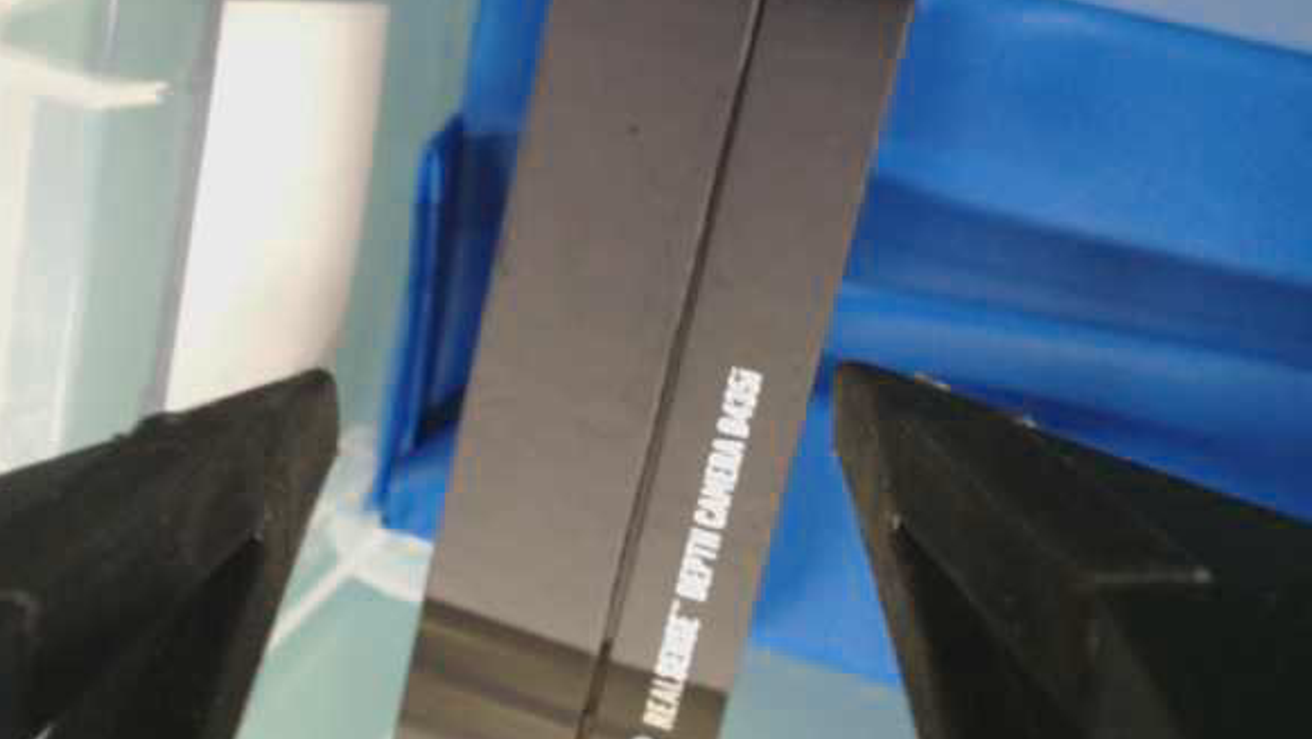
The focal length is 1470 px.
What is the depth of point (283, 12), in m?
0.219
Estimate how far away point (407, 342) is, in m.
0.293
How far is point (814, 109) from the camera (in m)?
0.208
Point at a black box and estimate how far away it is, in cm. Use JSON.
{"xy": [712, 87], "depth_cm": 21.0}
